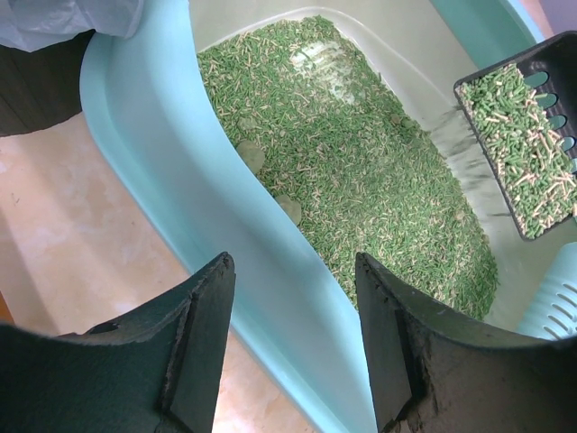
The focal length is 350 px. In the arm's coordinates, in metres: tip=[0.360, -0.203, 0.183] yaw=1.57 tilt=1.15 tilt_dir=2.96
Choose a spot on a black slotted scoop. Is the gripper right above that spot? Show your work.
Black slotted scoop: pixel (532, 160)
Spot straight below the gripper: (287, 264)
Gap right in the picture ≈ 0.135 m
Gap up in the picture ≈ 0.060 m
Picture right, in the arm's axes = (cos(yaw), sin(yaw)) = (cos(1.57), sin(1.57)) = (0.001, 1.000)
Picture up, in the arm's axes = (-sin(yaw), cos(yaw)) = (-1.000, 0.001)
Move = gap right × picture right + gap up × picture up = 0.135 × (0.001, 1.000) + 0.060 × (-1.000, 0.001) = (-0.060, 0.135) m
Target = tip + move = (0.360, -0.203) + (-0.060, 0.135) = (0.300, -0.068) m
Distance to move = √((-0.060)² + 0.135²) = 0.148 m
Lined up (within 0.02 m)? 0.148 ≥ 0.02, so no
